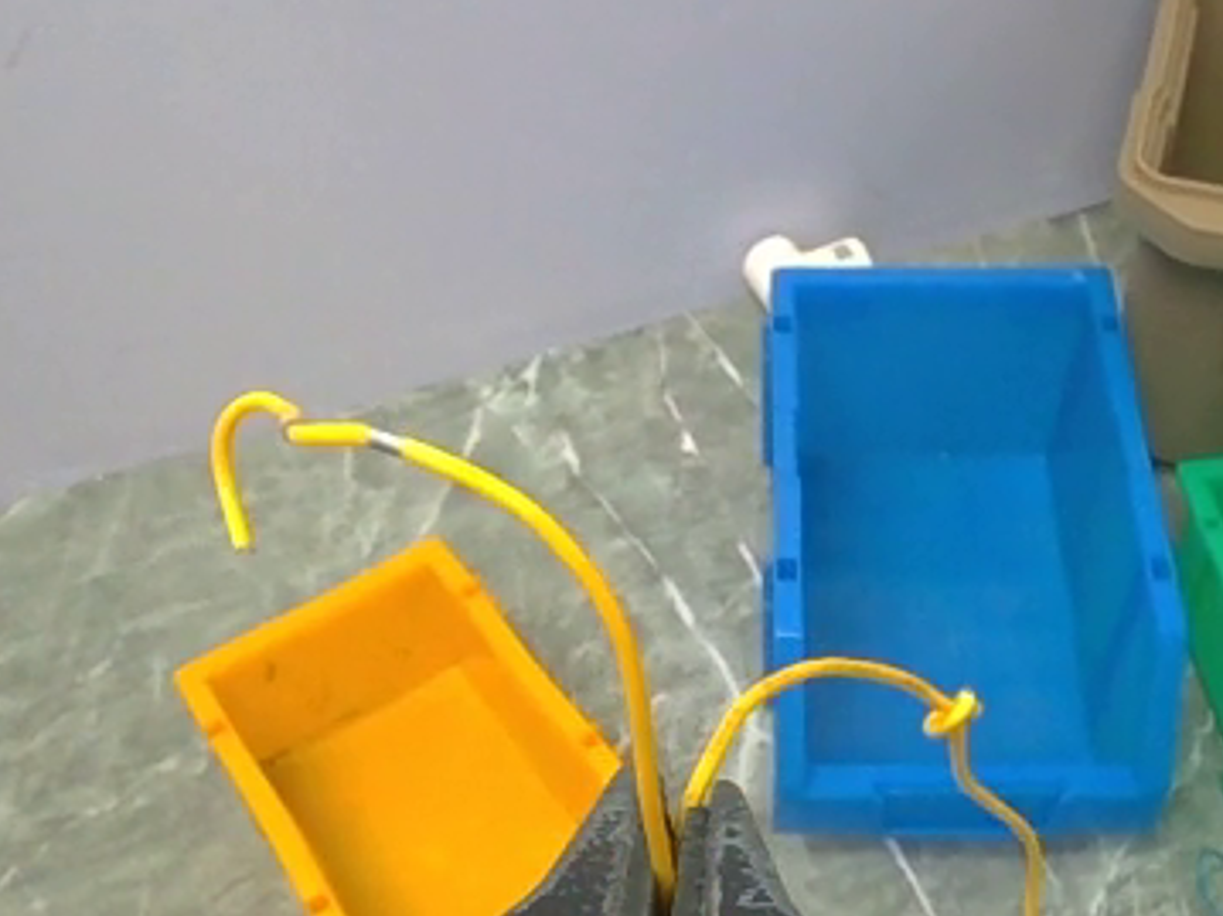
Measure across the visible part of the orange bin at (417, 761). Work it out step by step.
True span ≈ 11.8 cm
Edge pixels: (270, 844), (547, 677)
Span in the image = sqrt((547 - 270)^2 + (844 - 677)^2) = 323 px
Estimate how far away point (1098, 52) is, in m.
0.789
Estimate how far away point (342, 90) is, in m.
0.645
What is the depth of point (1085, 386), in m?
0.653
